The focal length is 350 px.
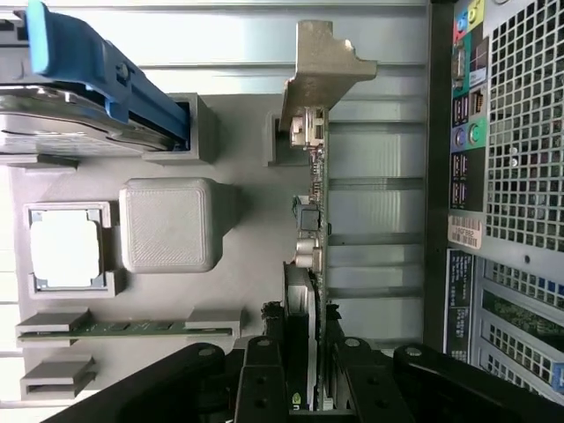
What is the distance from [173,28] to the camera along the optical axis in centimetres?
23.7

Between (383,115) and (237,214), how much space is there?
12.3 cm

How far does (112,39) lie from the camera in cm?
23.7

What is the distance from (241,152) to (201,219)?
5.72 inches

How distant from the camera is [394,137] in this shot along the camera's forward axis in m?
0.243

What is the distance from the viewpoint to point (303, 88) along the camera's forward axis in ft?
0.369

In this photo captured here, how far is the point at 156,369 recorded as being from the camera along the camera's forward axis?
91mm

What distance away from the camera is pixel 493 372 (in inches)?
8.48

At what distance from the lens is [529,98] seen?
159 millimetres

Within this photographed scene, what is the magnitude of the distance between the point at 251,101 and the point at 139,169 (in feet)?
0.295

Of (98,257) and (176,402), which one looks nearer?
(176,402)

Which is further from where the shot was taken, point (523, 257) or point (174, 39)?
point (174, 39)

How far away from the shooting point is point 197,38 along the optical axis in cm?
23.7

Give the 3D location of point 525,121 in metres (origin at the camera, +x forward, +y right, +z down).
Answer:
(0.163, 0.116, -0.045)

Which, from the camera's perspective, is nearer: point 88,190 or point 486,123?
point 486,123

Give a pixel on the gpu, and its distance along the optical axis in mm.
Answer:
(314,225), 140 mm

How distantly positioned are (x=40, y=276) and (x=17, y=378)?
96mm

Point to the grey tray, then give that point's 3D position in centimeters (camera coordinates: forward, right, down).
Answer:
[242, 273], at (24.6, -2.7, 4.1)

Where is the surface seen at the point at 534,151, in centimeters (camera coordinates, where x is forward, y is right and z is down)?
(15.7, 11.6, -3.0)
